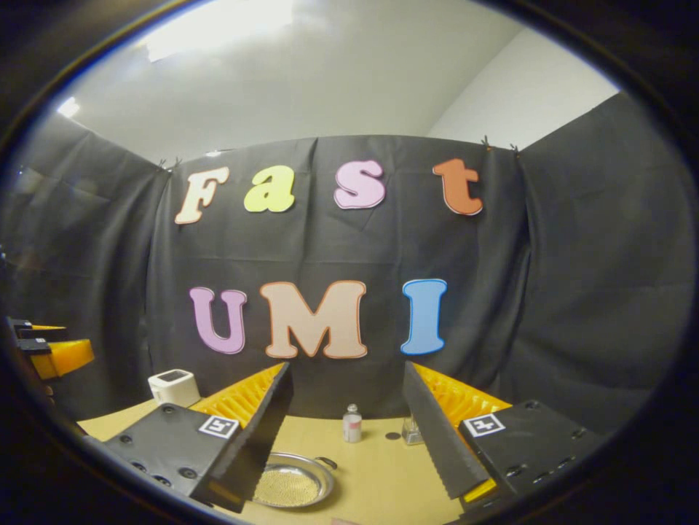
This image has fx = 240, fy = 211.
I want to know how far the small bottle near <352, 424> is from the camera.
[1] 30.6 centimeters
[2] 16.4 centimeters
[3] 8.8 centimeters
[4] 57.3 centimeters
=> [4] 57.3 centimeters
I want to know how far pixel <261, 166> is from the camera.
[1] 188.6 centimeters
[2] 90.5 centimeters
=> [2] 90.5 centimeters
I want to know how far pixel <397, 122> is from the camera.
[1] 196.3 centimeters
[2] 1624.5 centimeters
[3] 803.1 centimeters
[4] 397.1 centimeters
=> [1] 196.3 centimeters
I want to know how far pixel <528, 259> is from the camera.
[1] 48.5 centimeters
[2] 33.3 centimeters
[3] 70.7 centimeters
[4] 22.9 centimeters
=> [3] 70.7 centimeters
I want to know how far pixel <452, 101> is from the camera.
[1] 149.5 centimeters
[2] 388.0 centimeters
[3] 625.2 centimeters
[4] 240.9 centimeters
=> [1] 149.5 centimeters
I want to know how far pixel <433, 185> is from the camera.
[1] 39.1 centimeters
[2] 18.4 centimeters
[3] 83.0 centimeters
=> [3] 83.0 centimeters
